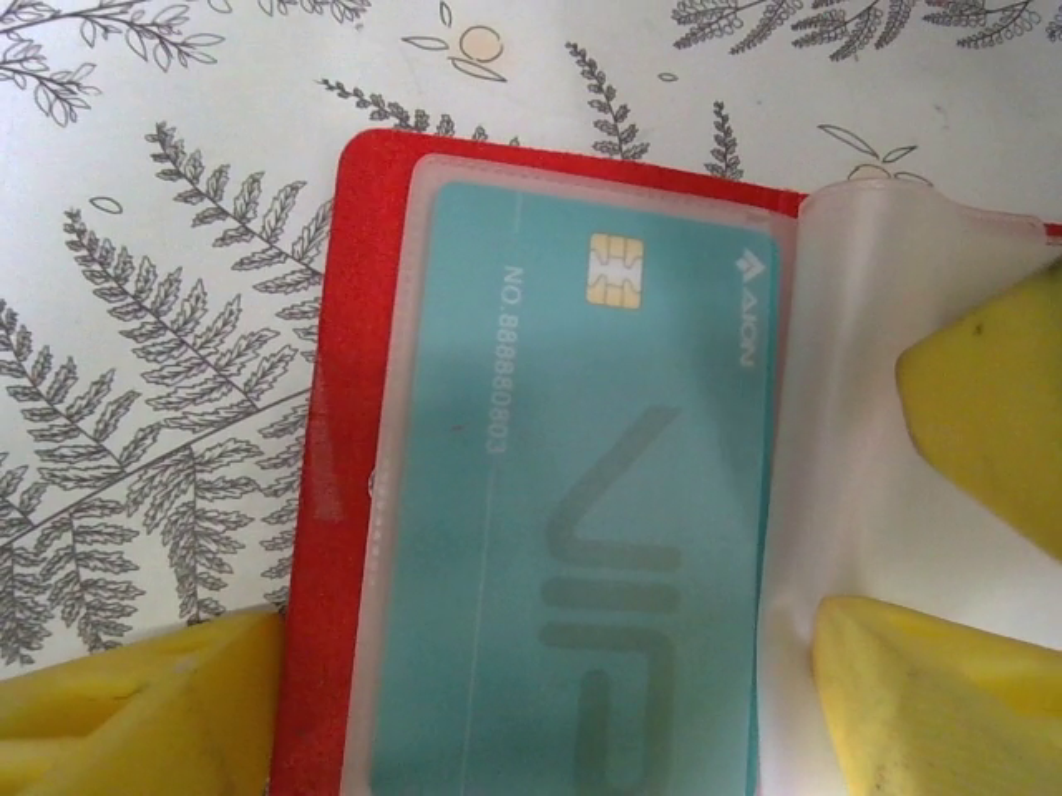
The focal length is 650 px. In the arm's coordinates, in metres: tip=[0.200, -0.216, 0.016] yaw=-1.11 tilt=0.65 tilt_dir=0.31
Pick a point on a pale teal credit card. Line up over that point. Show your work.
Pale teal credit card: at (569, 626)
Where the gripper would land: (549, 635)
Offset right in the picture ≈ 0.003 m
Offset up in the picture ≈ 0.002 m
Picture right, in the arm's axes = (cos(yaw), sin(yaw)) = (cos(-1.11), sin(-1.11)) = (0.445, -0.896)
Picture up, in the arm's axes = (-sin(yaw), cos(yaw)) = (0.896, 0.445)
Move = offset right · picture right + offset up · picture up = 0.003 · (0.445, -0.896) + 0.002 · (0.896, 0.445) = (0.003, -0.002) m
Target = tip + move = (0.200, -0.216) + (0.003, -0.002) = (0.203, -0.218) m
Distance to move = √(0.003² + (-0.002)²) = 0.004 m
Lined up before moving (within 0.02 m)? 0.004 < 0.02, so yes
